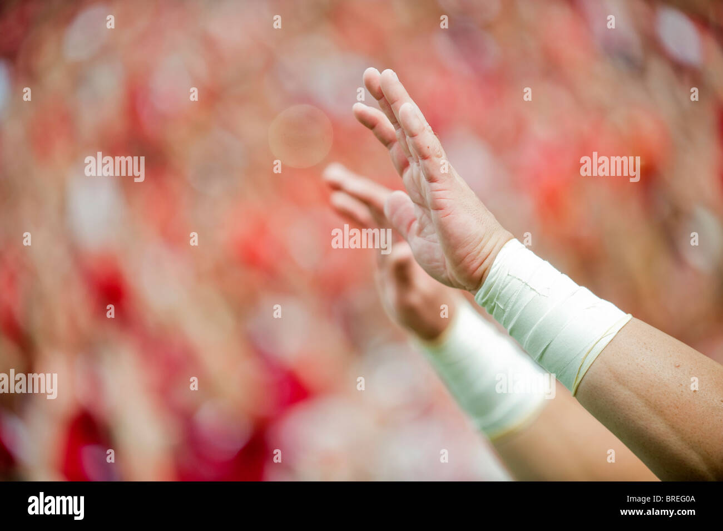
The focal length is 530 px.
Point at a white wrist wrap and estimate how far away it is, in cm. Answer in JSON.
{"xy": [548, 313], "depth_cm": 40.2}
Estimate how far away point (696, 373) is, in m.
0.360
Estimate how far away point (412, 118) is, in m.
0.393
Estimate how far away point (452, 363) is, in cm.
56.6
